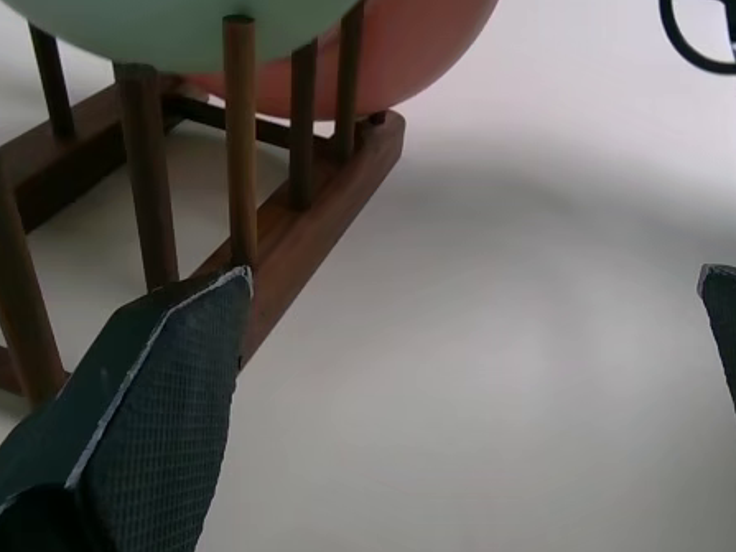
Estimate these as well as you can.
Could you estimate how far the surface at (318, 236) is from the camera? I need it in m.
Approx. 0.236 m.
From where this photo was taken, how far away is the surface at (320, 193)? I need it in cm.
Approx. 25.0 cm.
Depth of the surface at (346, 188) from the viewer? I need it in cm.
Approx. 25.6 cm.
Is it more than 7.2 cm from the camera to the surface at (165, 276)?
Yes.
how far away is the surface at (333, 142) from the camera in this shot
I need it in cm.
Approx. 26.5 cm.
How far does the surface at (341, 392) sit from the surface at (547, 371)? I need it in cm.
Approx. 6.6 cm.
